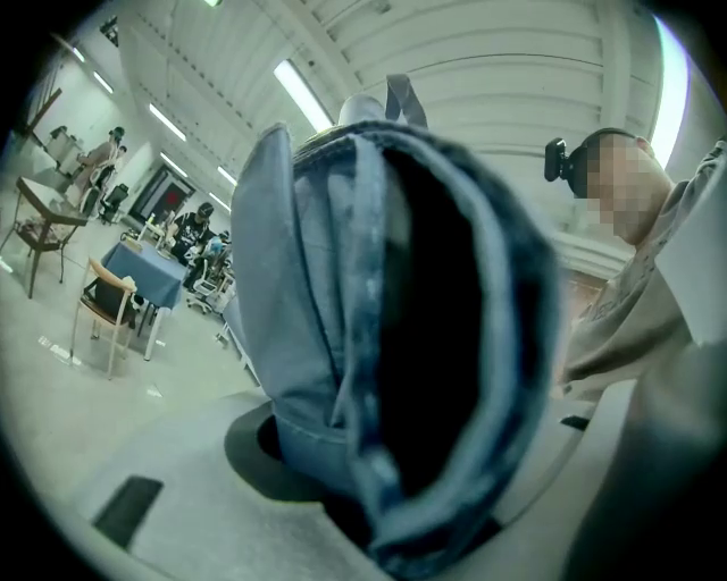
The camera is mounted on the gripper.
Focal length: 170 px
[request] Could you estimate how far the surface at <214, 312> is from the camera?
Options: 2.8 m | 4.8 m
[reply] 2.8 m
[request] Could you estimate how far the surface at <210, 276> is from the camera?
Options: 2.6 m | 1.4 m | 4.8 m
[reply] 2.6 m
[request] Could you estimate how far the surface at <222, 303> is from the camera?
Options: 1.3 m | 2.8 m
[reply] 2.8 m
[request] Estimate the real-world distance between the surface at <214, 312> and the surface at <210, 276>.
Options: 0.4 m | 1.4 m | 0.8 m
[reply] 0.8 m
